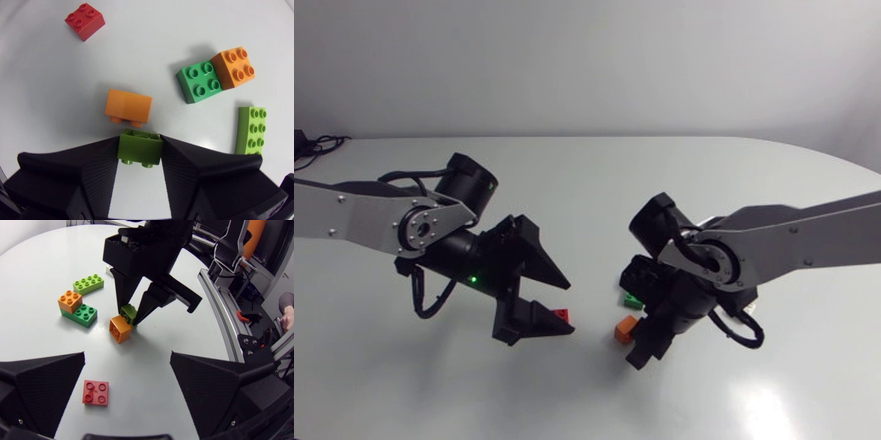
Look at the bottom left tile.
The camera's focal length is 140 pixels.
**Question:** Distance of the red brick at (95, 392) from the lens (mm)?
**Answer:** around 151 mm

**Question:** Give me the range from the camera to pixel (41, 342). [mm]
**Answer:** around 181 mm

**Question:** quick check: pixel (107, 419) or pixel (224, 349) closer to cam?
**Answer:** pixel (107, 419)

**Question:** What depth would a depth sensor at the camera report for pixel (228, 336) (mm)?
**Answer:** around 279 mm

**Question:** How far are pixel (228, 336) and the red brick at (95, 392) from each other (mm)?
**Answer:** around 286 mm

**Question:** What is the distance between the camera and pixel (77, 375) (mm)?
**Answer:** around 91 mm

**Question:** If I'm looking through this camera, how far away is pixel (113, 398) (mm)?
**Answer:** around 170 mm

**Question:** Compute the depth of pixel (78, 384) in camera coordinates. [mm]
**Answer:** around 165 mm

